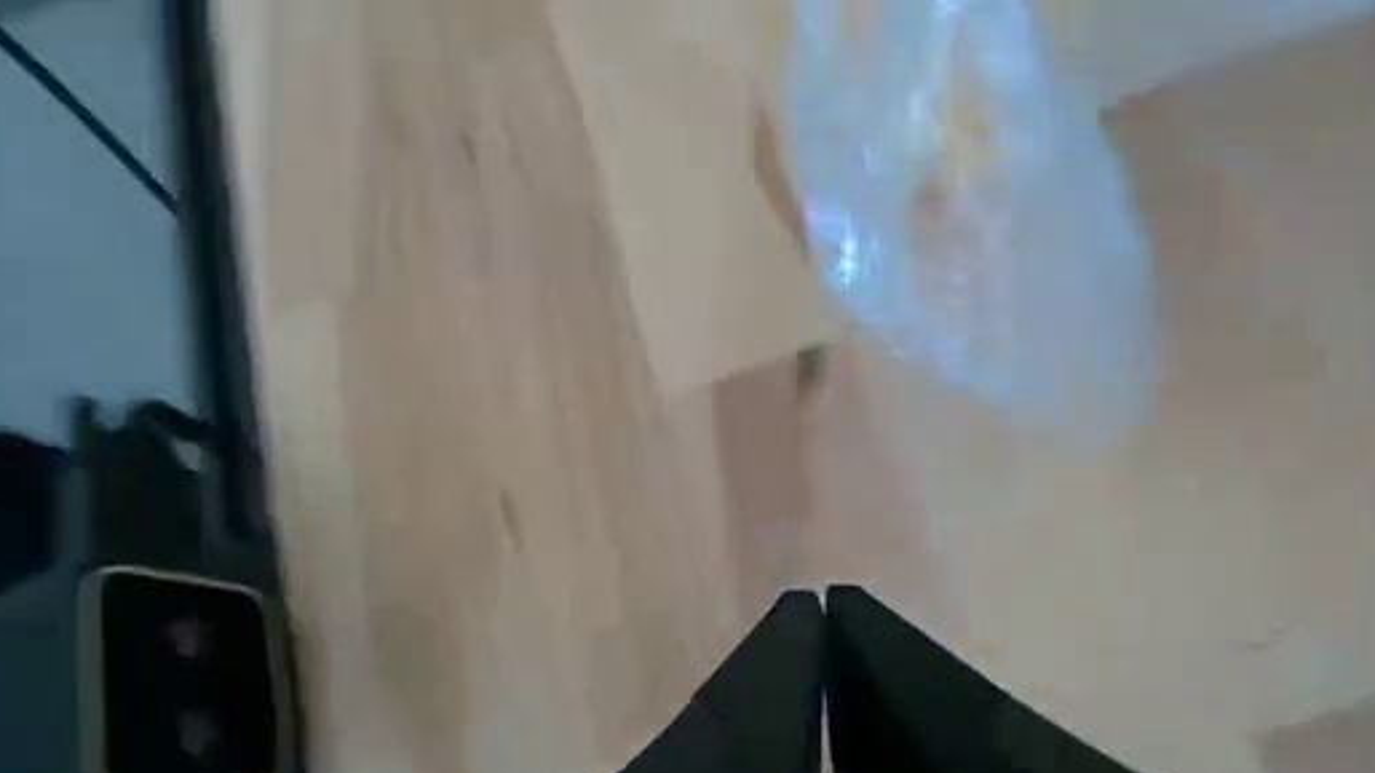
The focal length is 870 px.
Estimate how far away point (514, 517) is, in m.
0.199
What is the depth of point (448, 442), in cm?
20.8
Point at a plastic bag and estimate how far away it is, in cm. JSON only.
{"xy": [977, 236], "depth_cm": 19.8}
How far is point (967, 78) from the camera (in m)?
0.210
